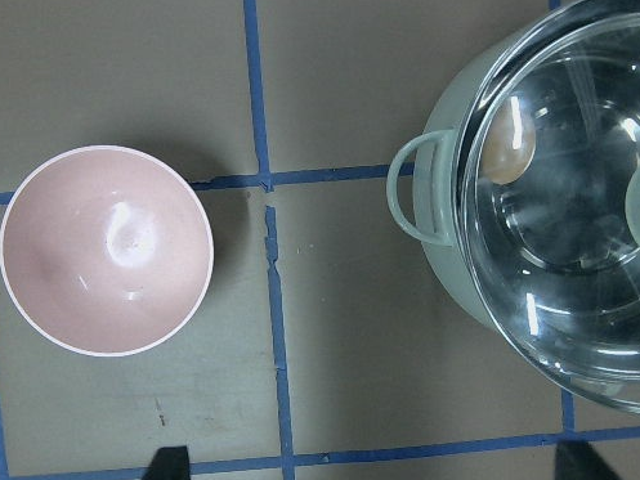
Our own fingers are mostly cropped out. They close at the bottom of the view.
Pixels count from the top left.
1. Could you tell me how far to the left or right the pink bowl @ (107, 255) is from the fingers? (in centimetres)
Left: 18.6 cm
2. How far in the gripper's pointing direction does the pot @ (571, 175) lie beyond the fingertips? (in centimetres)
30.2 cm
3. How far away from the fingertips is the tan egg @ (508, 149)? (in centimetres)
32.0 cm
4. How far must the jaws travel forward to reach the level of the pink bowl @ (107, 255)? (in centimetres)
31.9 cm
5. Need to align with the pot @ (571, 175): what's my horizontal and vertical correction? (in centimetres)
Right: 17.3 cm, then up: 7.7 cm
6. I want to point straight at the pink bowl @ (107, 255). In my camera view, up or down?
Up
